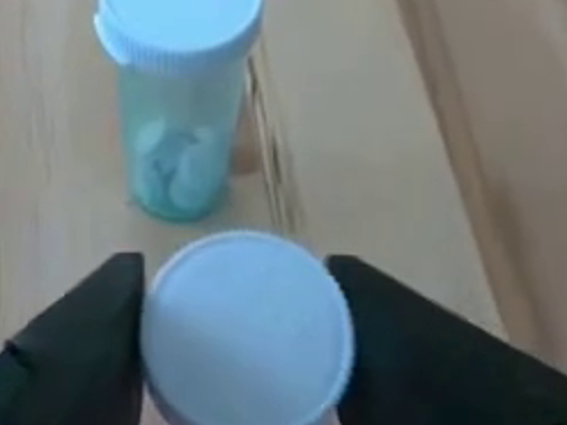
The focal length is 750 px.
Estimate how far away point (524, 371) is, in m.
0.070
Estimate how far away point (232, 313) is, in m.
0.090
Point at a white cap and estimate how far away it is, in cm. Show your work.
Position in the image: (177, 21)
Edge pixels: (99, 2), (260, 2)
Size in the image = 260 - 99 = 161 px
Actual size ≈ 2.6 cm
Distance from the camera = focal length * actual size / size in the image = 750 * 2.6 / 161 = 12.1 cm
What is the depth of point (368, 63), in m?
0.187
